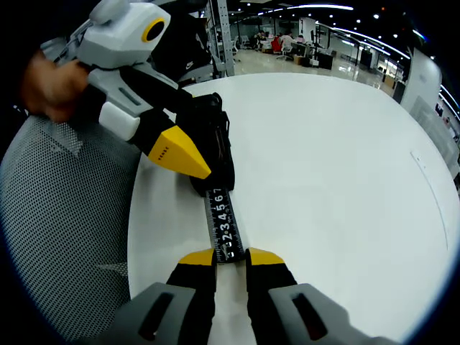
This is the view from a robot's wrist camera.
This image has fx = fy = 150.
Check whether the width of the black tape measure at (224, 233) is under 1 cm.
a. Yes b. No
b
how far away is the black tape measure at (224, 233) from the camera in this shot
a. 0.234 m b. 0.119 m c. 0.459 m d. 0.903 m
b
